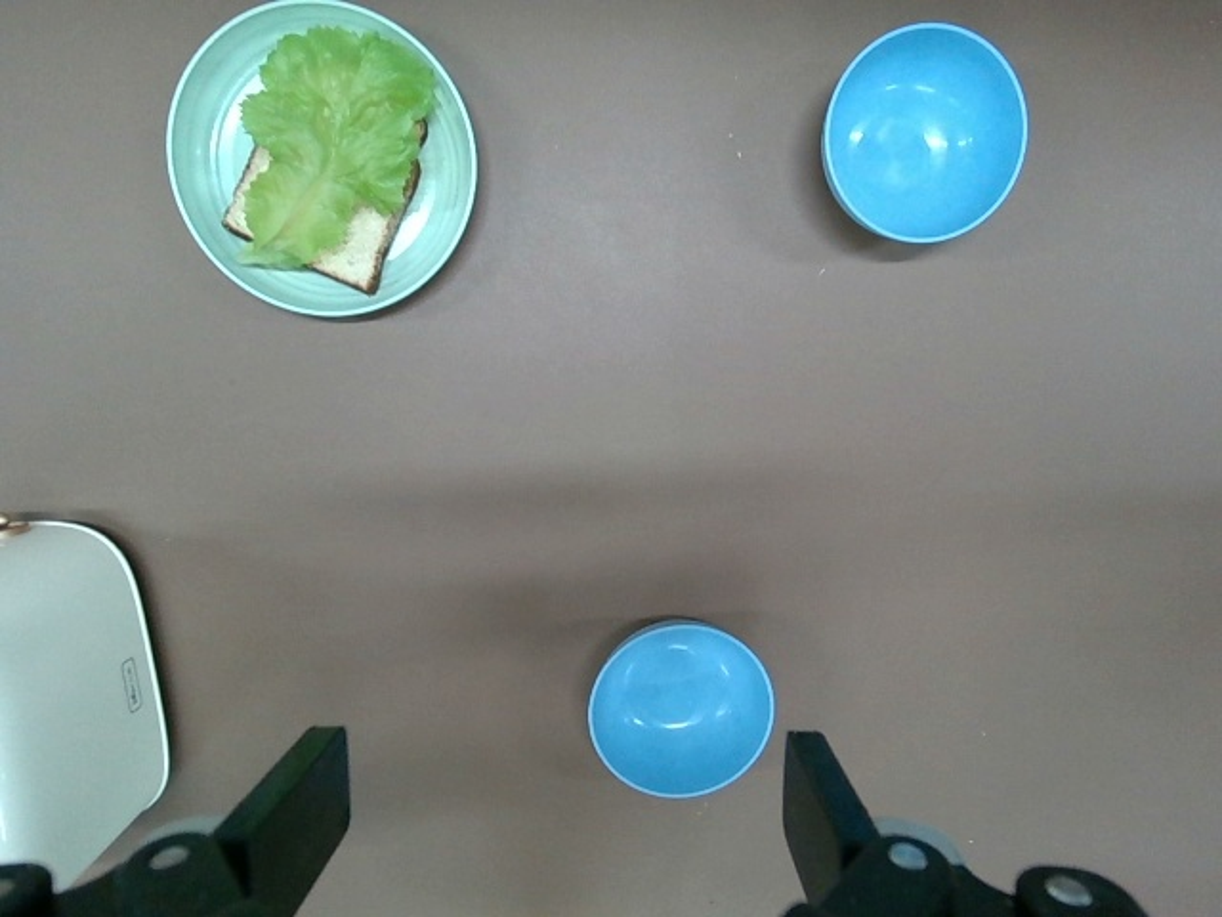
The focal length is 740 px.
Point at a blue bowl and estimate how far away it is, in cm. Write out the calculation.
Position in the image: (927, 113)
Opposite edges: (823, 132), (1026, 132)
Size in pixels = 1026 − 823 = 203 px
Actual size ≈ 13.1 cm
Distance = focal length × actual size / size in pixels = 740 × 13.1 / 203 = 47.8 cm
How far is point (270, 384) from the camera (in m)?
0.53
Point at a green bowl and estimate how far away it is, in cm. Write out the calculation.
Position in the image: (210, 148)
Opposite edges: (215, 263), (428, 49)
Size in pixels = √((428 − 215)² + (263 − 49)²) = 302 px
Actual size ≈ 19.9 cm
Distance = focal length × actual size / size in pixels = 740 × 19.9 / 302 = 48.8 cm
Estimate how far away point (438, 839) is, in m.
0.60
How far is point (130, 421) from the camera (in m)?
0.53
